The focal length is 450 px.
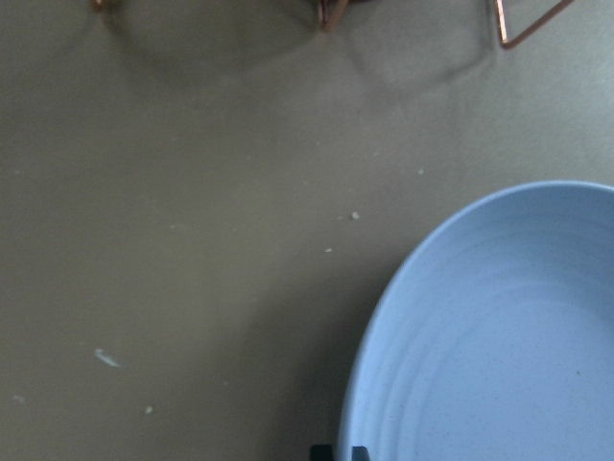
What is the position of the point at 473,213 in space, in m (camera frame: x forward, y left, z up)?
(0.175, -0.065, 0.008)

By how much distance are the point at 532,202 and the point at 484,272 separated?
0.035 m

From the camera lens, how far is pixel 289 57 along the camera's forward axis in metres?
0.187

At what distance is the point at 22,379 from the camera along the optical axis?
14.7 centimetres

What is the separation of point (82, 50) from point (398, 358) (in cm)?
16.8

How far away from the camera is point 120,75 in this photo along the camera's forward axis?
16.8 cm

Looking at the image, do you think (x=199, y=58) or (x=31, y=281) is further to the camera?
(x=199, y=58)

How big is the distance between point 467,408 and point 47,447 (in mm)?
156

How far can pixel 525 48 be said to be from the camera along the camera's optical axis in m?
0.219

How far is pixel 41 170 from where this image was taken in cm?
15.7

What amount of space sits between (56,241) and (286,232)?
0.269ft

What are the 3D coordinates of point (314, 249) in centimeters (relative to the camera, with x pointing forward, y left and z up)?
(17.8, -0.3, -0.6)

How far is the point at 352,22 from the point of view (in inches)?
7.74

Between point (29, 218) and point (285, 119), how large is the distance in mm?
101

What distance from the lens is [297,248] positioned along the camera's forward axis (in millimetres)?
177

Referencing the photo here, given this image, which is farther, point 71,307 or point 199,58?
point 199,58

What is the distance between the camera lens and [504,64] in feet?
0.704

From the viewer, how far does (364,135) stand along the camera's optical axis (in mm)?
191

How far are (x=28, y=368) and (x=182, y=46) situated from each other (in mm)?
129

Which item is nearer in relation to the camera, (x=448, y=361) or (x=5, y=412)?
(x=5, y=412)

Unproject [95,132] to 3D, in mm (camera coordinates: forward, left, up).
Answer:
(163, 78, 37)
